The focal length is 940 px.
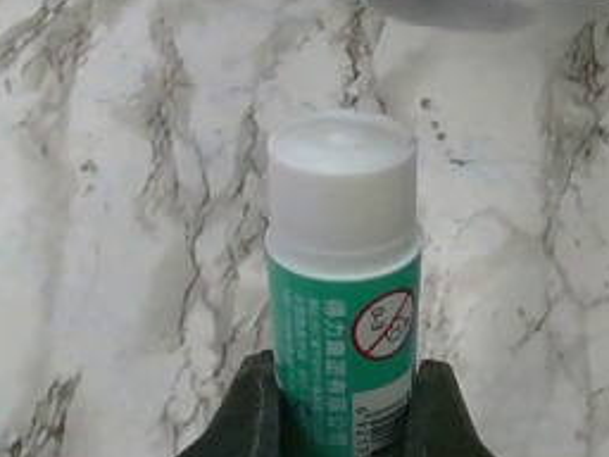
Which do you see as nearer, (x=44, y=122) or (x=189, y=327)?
(x=189, y=327)

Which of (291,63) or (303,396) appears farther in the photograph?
(291,63)

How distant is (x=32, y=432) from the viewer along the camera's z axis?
16.09 inches

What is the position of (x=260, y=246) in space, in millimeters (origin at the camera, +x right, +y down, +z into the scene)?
(-20, 9, 438)

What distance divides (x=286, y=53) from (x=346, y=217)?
38.9 cm

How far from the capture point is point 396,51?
480 millimetres

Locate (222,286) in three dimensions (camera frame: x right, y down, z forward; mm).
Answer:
(-37, 27, 431)

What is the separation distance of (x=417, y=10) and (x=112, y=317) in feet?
1.129

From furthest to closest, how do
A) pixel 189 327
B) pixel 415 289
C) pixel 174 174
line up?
pixel 174 174 → pixel 189 327 → pixel 415 289

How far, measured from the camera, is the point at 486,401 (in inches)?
15.66

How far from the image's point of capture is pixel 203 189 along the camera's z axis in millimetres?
453

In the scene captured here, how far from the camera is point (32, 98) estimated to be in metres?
0.483

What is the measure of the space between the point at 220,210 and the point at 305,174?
346mm

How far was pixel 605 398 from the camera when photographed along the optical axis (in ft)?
1.292

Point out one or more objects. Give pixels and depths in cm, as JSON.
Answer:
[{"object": "green glue stick", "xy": [341, 327], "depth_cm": 11.3}]

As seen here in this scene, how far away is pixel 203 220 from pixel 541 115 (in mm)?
173

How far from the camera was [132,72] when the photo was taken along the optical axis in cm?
48.6

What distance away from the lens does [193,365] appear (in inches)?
16.37
